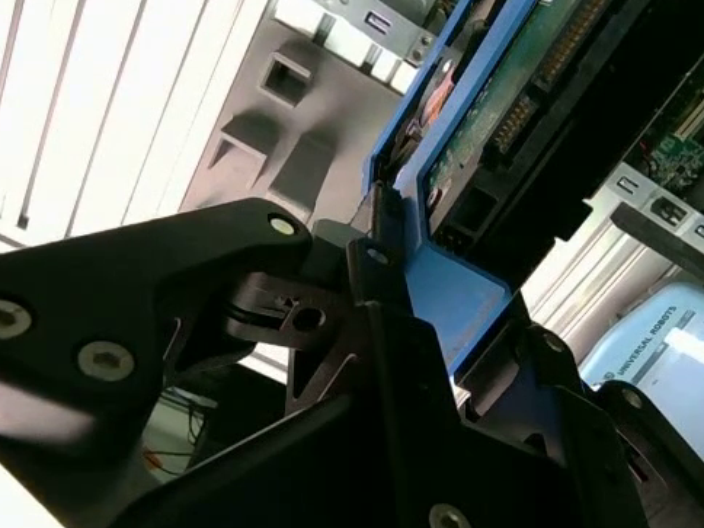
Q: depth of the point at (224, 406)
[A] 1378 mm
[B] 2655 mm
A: A
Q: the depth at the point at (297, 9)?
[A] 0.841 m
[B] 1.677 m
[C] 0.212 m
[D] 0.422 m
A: D
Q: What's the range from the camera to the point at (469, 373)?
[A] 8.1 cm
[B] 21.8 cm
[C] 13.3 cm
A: C
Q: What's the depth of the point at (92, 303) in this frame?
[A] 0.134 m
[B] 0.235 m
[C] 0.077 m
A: C
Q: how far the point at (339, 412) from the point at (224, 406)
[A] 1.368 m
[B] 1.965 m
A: A
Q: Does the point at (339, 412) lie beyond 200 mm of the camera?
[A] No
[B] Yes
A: A
